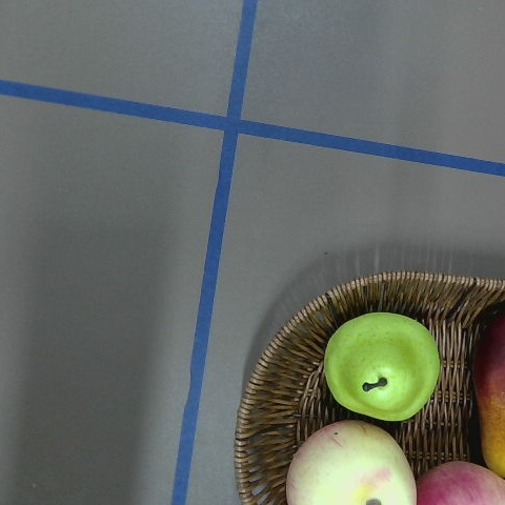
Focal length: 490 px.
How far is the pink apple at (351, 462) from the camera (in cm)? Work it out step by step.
Real span ≈ 7.4 cm
Endpoints: (291, 462), (407, 462)
Apparent span = 407 - 291 = 116 px
Distance = focal length * real span / apparent span = 490 * 7.4 / 116 = 31.3 cm
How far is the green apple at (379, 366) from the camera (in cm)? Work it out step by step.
Real span ≈ 7.3 cm
Endpoints: (324, 366), (439, 366)
Apparent span = 439 - 324 = 115 px
Distance = focal length * real span / apparent span = 490 * 7.3 / 115 = 31.1 cm
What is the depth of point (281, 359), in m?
0.330
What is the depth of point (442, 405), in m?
0.360
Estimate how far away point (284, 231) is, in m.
0.357
